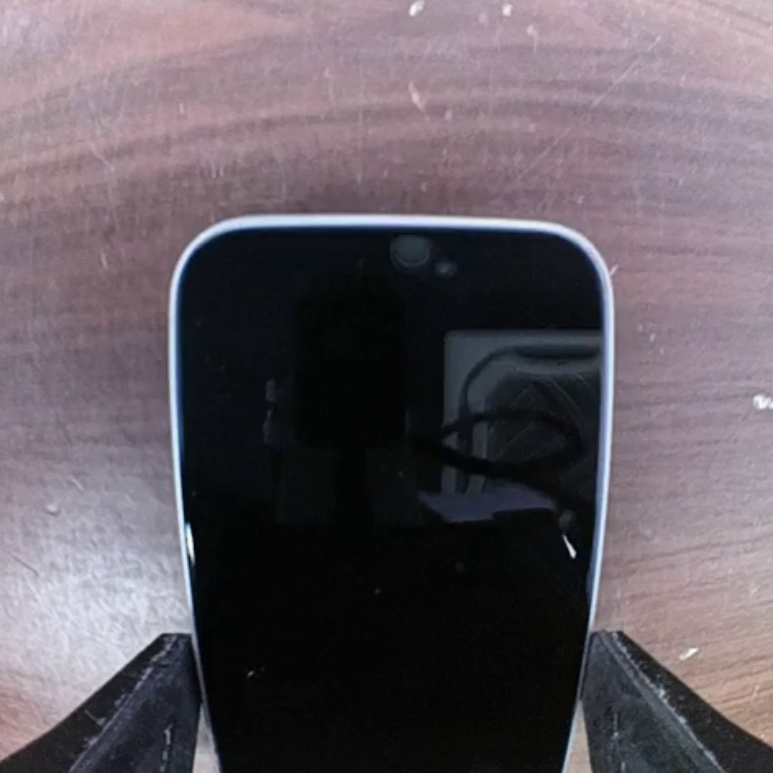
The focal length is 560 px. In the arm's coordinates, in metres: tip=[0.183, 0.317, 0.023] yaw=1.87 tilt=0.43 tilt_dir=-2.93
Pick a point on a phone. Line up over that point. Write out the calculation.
Phone: pixel (393, 383)
Spot straight below the gripper: (393, 673)
Gap right in the image ≈ 0.001 m
Gap up in the image ≈ 0.053 m
Image right, in the arm's axes = (cos(yaw), sin(yaw)) = (cos(1.87), sin(1.87)) = (-0.295, 0.956)
Image up, in the arm's axes = (-sin(yaw), cos(yaw)) = (-0.956, -0.295)
Move = gap right * image right + gap up * image up = 0.001 * (-0.295, 0.956) + 0.053 * (-0.956, -0.295) = (-0.051, -0.015) m
Goal = tip + move = (0.183, 0.317) + (-0.051, -0.015) = (0.132, 0.302) m
Distance to move = sqrt((-0.051)^2 + (-0.015)^2) = 0.053 m
Lined up to begin with (within 0.02 m)? 0.053 >= 0.02, so no
